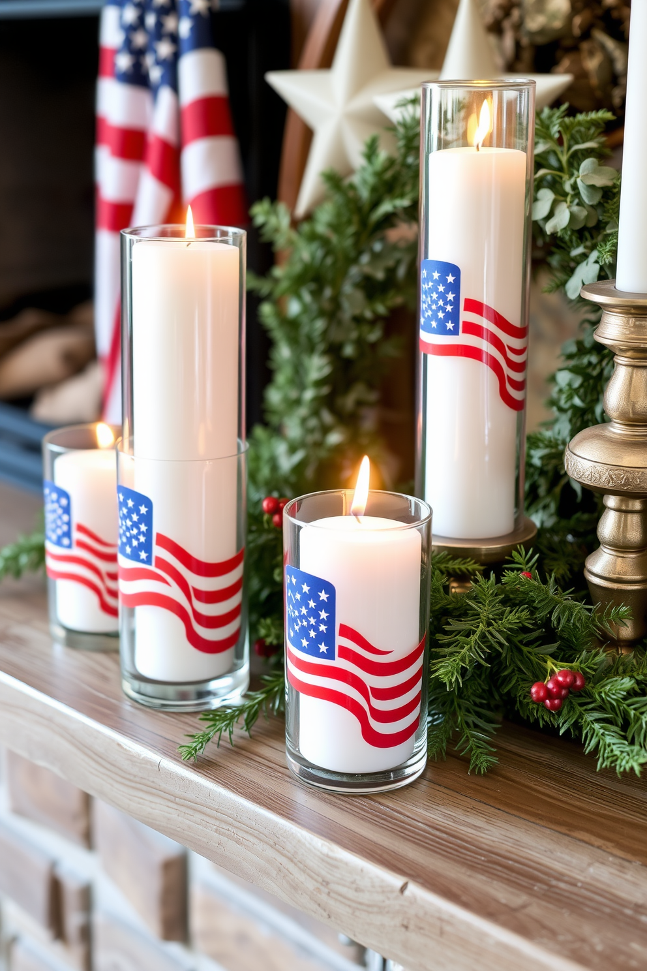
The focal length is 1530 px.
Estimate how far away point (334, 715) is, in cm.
78.1
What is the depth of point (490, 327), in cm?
84.8
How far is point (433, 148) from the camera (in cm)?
85.6
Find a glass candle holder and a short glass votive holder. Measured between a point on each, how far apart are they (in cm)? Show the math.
Glass candle holder: at (184, 466), depth ≈ 84.9 cm
Short glass votive holder: at (356, 641), depth ≈ 77.0 cm
Difference across the image ≈ 12.9 cm
Depth difference = 84.9 − 77.0 = 7.9 cm
Distance = √(difference across the image² + depth difference²) = √(12.9² + 7.9²) = 15.1 cm
